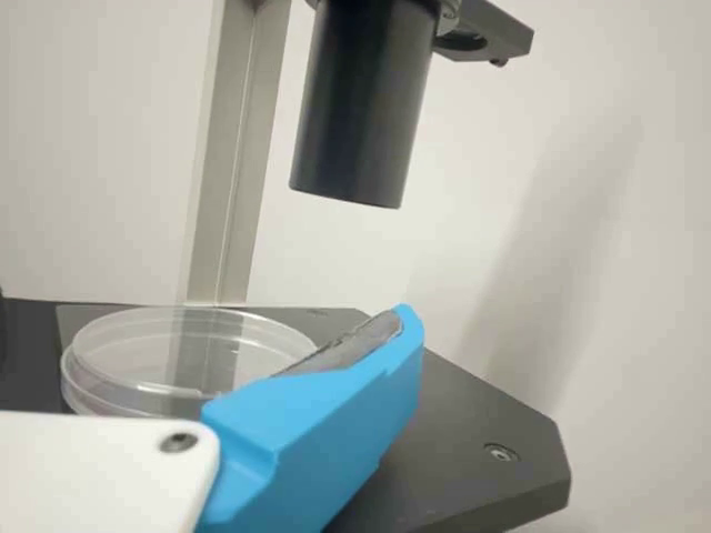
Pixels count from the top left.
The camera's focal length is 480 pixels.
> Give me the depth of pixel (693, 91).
23.0 centimetres
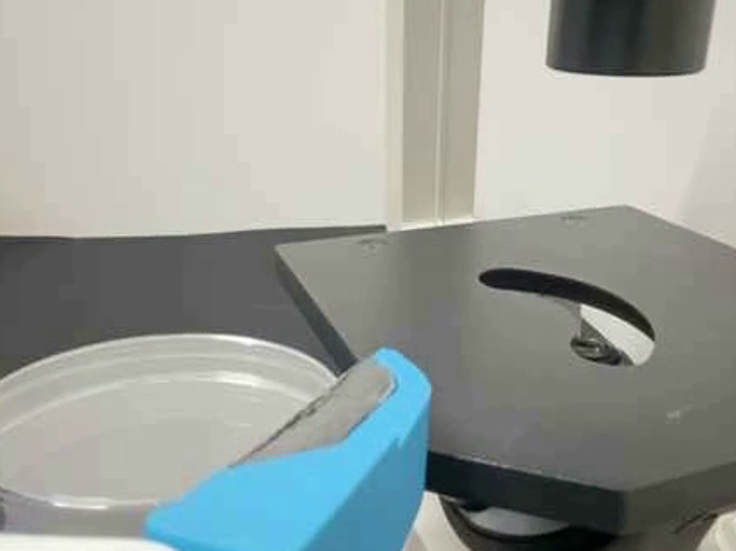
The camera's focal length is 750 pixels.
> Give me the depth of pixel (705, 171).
43.5 centimetres
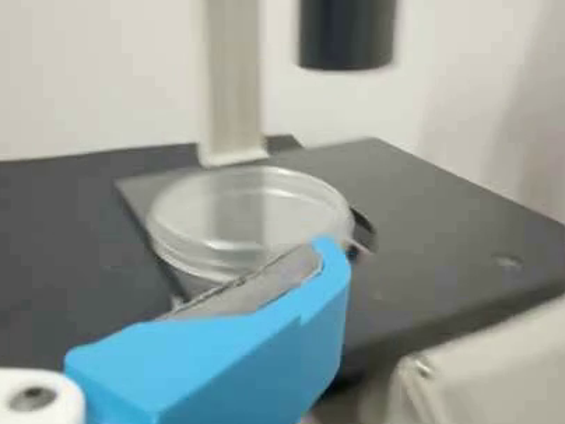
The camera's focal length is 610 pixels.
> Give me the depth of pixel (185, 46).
102.1 centimetres
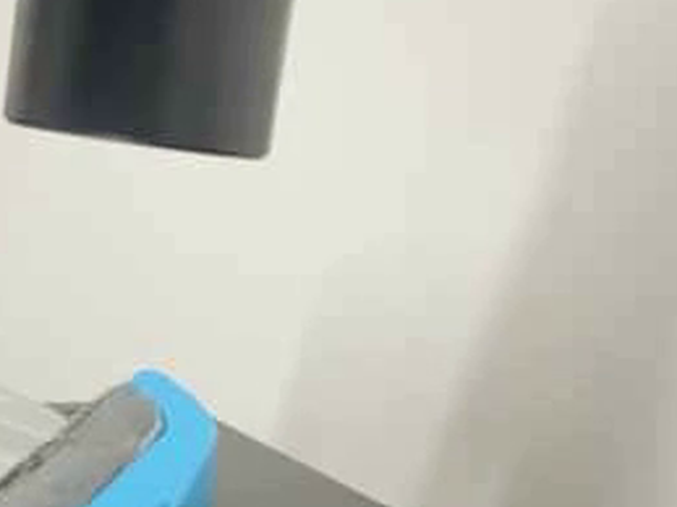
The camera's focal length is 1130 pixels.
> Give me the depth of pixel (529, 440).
33.5 centimetres
